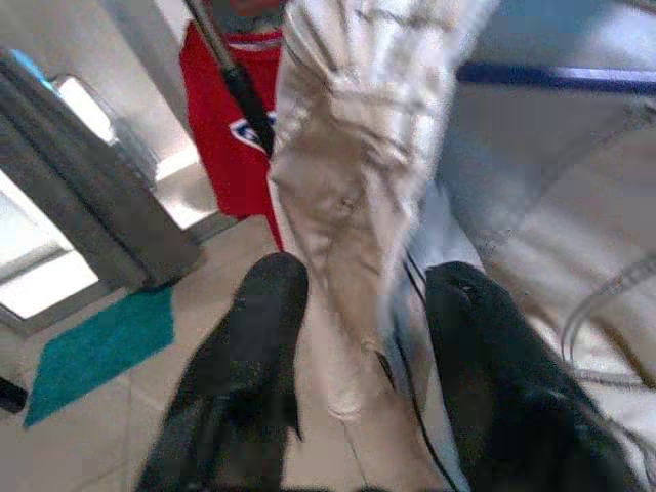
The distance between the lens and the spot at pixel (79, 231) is 117.4 cm.
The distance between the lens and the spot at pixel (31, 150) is 105.9 cm.
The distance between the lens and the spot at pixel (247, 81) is 50.8 cm.
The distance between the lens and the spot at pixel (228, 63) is 49.0 cm.
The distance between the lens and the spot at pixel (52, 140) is 106.1 cm.
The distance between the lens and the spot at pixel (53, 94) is 104.9 cm.
